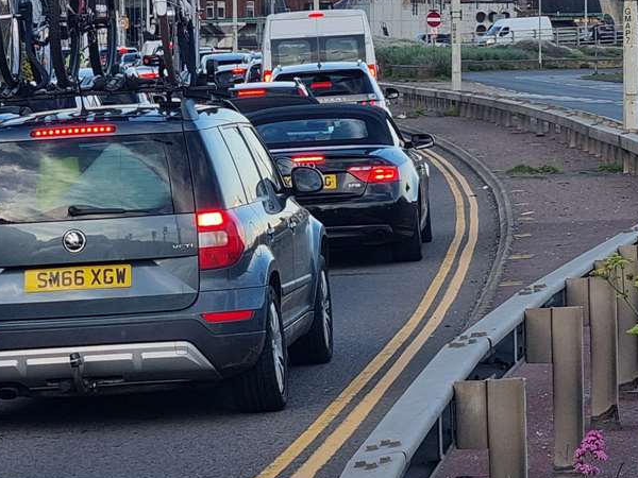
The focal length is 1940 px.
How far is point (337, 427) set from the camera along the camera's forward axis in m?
10.3

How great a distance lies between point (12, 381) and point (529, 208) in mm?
14416

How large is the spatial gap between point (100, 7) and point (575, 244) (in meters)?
5.52

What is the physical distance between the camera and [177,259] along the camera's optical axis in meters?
10.3

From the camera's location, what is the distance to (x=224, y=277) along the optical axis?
10.4 m

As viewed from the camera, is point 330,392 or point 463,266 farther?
point 463,266

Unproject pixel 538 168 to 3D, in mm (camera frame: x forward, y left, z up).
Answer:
(30177, -3422, 1101)

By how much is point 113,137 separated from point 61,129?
0.30m

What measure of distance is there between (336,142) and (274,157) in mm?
1061

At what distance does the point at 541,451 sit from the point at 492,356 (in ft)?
2.99

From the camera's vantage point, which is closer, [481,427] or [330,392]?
[481,427]

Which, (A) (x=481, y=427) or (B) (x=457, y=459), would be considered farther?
(B) (x=457, y=459)

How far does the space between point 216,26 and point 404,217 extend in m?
10.3

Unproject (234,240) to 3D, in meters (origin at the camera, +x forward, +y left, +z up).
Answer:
(10.42, 0.45, -0.01)

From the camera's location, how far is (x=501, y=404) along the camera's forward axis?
6433 millimetres

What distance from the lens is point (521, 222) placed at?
2237 centimetres

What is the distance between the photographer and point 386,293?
16646 millimetres

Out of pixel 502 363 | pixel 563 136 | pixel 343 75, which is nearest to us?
pixel 502 363

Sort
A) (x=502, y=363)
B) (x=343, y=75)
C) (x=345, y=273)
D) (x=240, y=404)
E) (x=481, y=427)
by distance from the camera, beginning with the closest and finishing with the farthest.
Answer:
(x=481, y=427), (x=502, y=363), (x=240, y=404), (x=345, y=273), (x=343, y=75)

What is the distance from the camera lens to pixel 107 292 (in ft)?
33.8

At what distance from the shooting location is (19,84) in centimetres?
1444

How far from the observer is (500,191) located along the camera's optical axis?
87.5 ft

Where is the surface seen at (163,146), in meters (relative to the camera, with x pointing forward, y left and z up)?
(10.44, 0.84, 0.50)
